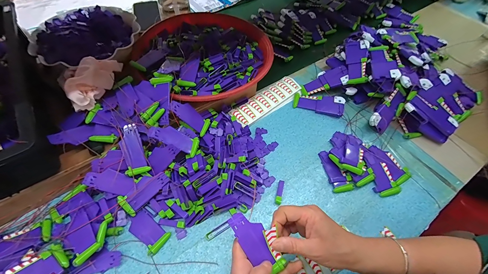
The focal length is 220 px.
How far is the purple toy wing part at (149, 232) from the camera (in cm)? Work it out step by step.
Edges: (131, 218), (162, 246)
True span ≈ 7.2 cm
Span in pixels = √((162 − 131)² + (246 − 218)²) = 42 px
Depth = focal length × true span ÷ span in pixels = 220 × 7.2 ÷ 42 = 37.7 cm
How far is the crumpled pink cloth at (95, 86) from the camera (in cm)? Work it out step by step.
Edges: (115, 60), (76, 111)
True span ≈ 11.9 cm
Span in pixels = √((115 − 76)² + (111 − 60)²) = 64 px
Depth = focal length × true span ÷ span in pixels = 220 × 11.9 ÷ 64 = 40.9 cm
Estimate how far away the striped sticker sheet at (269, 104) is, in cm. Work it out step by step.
Edges: (237, 121), (297, 83)
True span ≈ 17.3 cm
Span in pixels = √((297 − 237)² + (121 − 83)²) = 71 px
Depth = focal length × true span ÷ span in pixels = 220 × 17.3 ÷ 71 = 53.6 cm
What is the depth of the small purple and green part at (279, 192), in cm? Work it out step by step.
Edges: (281, 180), (277, 205)
True span ≈ 4.8 cm
Span in pixels = √((281 − 277)² + (205 − 180)²) = 25 px
Depth = focal length × true span ÷ span in pixels = 220 × 4.8 ÷ 25 = 42.2 cm
